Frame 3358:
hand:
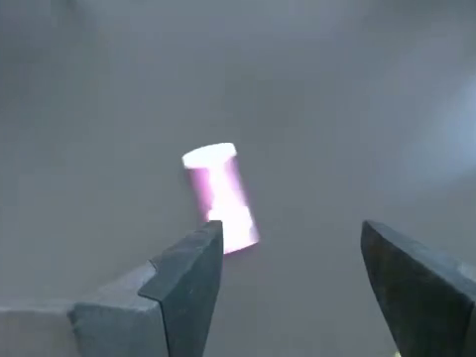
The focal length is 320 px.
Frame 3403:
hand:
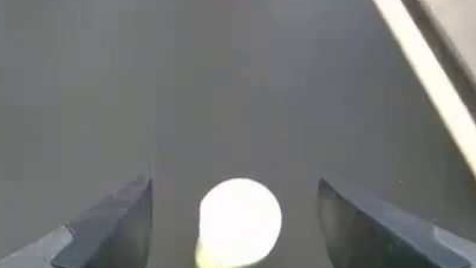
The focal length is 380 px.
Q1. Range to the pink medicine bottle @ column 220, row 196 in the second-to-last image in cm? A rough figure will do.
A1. roughly 21 centimetres

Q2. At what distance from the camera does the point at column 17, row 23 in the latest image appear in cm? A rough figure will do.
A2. roughly 23 centimetres

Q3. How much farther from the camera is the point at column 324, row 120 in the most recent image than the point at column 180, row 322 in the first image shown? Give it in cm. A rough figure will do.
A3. 16 centimetres

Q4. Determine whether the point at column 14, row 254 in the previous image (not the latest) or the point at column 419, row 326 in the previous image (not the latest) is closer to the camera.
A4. the point at column 419, row 326 in the previous image (not the latest)

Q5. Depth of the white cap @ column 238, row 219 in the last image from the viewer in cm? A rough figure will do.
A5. roughly 13 centimetres

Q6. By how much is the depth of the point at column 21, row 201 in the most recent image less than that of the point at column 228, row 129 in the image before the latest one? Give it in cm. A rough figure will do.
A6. 5 centimetres

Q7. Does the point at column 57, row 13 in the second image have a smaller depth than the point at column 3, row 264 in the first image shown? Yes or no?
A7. no

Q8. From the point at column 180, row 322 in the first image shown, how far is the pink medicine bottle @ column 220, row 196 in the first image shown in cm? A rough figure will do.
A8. roughly 14 centimetres

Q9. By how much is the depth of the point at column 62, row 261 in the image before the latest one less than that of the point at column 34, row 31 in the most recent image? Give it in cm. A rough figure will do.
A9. 4 centimetres

